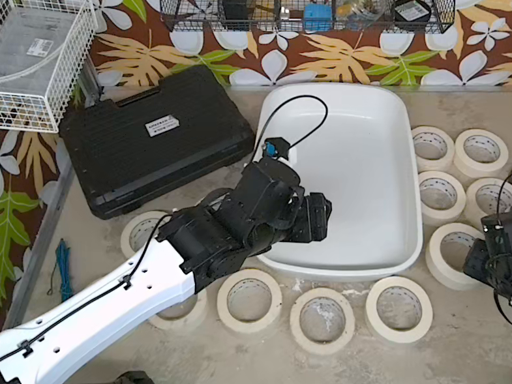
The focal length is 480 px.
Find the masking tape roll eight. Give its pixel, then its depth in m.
(434, 149), 1.115 m
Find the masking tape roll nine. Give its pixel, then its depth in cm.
(323, 349), 79.9 cm
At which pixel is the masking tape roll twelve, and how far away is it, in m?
(399, 310), 0.880 m
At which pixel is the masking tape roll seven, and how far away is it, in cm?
(265, 321), 83.3 cm
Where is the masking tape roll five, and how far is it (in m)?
(479, 152), 1.110 m
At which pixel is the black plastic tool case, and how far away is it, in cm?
(147, 145), 103.9 cm
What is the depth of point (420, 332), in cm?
82.2
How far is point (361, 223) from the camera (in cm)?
97.3
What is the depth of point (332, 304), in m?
0.861
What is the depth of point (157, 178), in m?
0.983
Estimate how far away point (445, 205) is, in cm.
101.9
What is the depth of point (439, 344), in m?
0.844
